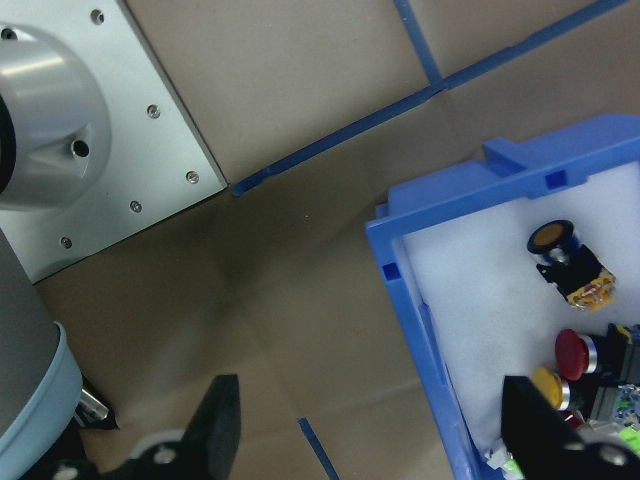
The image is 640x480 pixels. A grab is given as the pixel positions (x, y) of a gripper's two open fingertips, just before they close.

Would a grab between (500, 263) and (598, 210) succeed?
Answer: Yes

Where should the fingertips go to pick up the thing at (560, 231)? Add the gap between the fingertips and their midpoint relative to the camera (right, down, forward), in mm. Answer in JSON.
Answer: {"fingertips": [[531, 285], [600, 239]], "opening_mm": 59, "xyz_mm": [183, 17, 352]}

